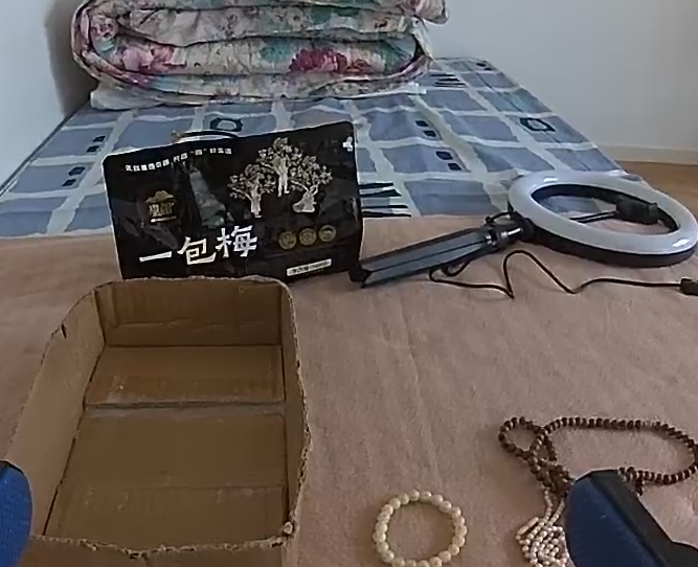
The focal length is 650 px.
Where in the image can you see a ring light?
(604, 221)

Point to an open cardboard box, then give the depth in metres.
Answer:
(175, 444), 0.429 metres

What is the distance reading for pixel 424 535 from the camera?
37.7cm

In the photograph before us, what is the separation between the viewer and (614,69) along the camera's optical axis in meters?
1.804

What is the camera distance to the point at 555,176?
2.850 feet

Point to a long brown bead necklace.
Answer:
(604,449)

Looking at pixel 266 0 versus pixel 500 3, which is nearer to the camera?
pixel 266 0

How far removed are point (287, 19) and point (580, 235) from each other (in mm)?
777

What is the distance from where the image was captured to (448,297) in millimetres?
615

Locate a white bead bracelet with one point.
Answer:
(421, 533)

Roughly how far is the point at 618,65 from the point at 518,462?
5.710ft

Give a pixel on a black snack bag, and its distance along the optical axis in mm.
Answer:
(238, 203), 584 mm

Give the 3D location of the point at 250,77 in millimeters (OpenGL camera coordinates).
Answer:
(-192, 411, -1233)

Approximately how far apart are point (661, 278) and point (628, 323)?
0.388 ft

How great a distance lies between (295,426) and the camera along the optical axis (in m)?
0.399

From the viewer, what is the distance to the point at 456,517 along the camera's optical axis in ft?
1.258

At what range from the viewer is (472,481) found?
1.364 ft

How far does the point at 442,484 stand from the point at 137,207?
13.74 inches

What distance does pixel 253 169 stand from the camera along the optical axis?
0.577 metres

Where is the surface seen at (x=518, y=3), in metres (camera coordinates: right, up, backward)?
(0.498, 0.797, -1.686)

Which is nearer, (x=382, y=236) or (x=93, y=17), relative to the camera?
(x=382, y=236)

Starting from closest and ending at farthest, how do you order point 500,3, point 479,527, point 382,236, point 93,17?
point 479,527 → point 382,236 → point 93,17 → point 500,3

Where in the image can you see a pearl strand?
[546,538]
